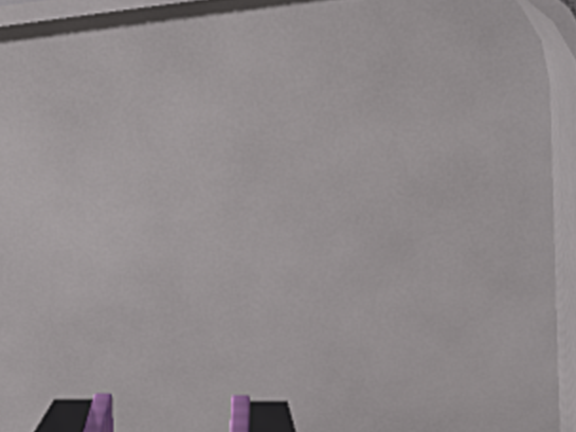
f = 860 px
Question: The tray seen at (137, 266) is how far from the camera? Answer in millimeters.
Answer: The depth is 231 millimeters.

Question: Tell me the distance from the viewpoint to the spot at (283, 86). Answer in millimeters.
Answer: It's 213 millimeters away.

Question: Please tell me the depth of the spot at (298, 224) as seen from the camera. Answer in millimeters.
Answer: Depth: 228 millimeters.

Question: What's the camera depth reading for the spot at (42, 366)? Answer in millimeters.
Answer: Roughly 243 millimeters from the viewpoint.

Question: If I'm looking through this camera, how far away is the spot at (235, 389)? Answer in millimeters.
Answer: 247 millimeters.

